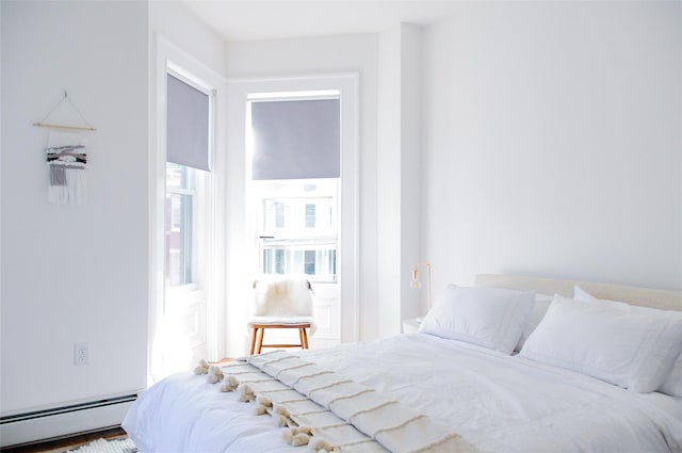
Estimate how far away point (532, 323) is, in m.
2.70
